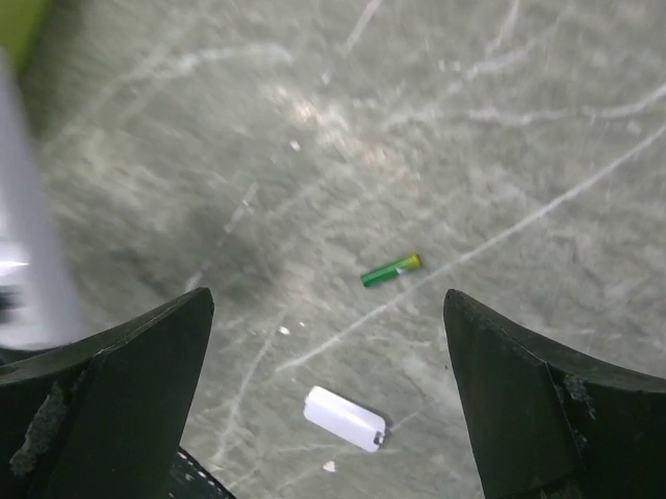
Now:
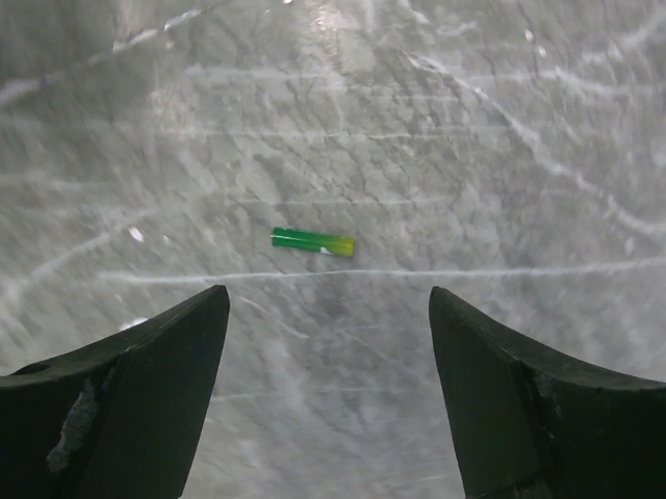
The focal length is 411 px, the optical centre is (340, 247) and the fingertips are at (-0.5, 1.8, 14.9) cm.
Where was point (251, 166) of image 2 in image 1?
[328, 248]
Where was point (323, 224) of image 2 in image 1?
[390, 255]
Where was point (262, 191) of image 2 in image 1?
[342, 258]
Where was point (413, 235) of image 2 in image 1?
[456, 225]
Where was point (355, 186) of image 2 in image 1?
[396, 219]
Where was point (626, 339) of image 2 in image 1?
out of view
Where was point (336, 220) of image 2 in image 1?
[397, 248]
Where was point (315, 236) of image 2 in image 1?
[389, 265]
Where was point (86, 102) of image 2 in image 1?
[225, 267]
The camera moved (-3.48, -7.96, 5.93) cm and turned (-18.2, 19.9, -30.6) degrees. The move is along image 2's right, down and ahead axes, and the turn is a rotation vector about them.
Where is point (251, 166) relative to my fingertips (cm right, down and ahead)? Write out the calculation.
Match in image 1: (328, 248)
Lens distortion: small
With the camera's turn undone = (328, 248) rotated by (18.2, -19.9, 30.6) degrees = (218, 65)
Shift in y = 65 - 166 = -101 px
Pixels from centre = 65 - 247 = -182 px
Depth = (focal length × move down - pixels from centre × move ahead) / shift = (411 × (-7.96) - (-182) × 5.93) / (-101) = (-3271.56 - (-1079.26)) / (-101) = -2192.3 / (-101) = 21.7 cm
Right of the camera = (x - centre x) × depth / focal length = (251 - 340) × 21.7 / 411 = -4.7 cm
Down from the camera = (y - centre y) × depth / focal length = (166 - 247) × 21.7 / 411 = -4.3 cm
Offset = (right, down, depth) - fingertips = (-4.7, -4.3, 21.7) - (-0.5, 1.8, 14.9) = (-4.2, -6.1, 6.8) cm
Between the fingers? no
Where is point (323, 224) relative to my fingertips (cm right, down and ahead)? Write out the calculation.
Match in image 1: (390, 255)
Lens distortion: small
With the camera's turn undone = (390, 255) rotated by (18.2, -19.9, 30.6) degrees = (275, 112)
Shift in y = 112 - 224 = -112 px
Pixels from centre = 112 - 247 = -135 px
Depth = (focal length × move down - pixels from centre × move ahead) / shift = (411 × (-7.96) - (-135) × 5.93) / (-112) = (-3271.56 - (-800.55)) / (-112) = -2471.01 / (-112) = 22.1 cm
Right of the camera = (x - centre x) × depth / focal length = (323 - 340) × 22.1 / 411 = -0.9 cm
Down from the camera = (y - centre y) × depth / focal length = (224 - 247) × 22.1 / 411 = -1.2 cm
Offset = (right, down, depth) - fingertips = (-0.9, -1.2, 22.1) - (-0.5, 1.8, 14.9) = (-0.4, -3.0, 7.2) cm
Between the fingers? no
